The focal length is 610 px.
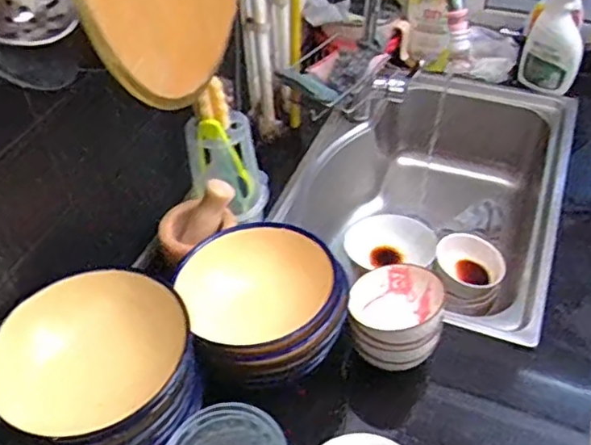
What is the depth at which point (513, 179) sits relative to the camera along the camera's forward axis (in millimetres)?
1223

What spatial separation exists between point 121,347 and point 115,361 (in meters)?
0.015

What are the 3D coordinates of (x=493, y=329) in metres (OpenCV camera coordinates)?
(0.259, 0.141, 0.797)

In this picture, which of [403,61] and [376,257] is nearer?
[376,257]

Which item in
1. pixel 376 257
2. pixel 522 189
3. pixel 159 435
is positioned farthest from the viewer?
pixel 522 189

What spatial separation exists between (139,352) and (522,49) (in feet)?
3.059

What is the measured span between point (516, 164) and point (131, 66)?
0.955 m

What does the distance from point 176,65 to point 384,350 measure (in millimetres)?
390

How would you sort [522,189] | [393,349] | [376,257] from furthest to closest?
[522,189] → [376,257] → [393,349]

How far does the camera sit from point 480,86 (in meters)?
1.201

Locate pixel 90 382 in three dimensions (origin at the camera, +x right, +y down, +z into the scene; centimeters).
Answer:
(-20.4, 15.9, 60.8)

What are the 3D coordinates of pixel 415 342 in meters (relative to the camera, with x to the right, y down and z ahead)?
(0.137, 0.137, 0.692)

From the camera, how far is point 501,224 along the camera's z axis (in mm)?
1186

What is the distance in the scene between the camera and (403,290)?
764 mm

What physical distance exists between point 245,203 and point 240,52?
254 millimetres

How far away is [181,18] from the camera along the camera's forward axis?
52.9cm

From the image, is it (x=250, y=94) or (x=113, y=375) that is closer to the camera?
(x=113, y=375)

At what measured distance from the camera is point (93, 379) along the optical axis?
24.00 inches

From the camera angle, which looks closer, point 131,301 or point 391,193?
point 131,301

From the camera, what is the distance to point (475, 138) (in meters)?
1.232

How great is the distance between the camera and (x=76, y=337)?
0.614 m

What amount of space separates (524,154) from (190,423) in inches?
34.67

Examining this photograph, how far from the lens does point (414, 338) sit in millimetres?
688
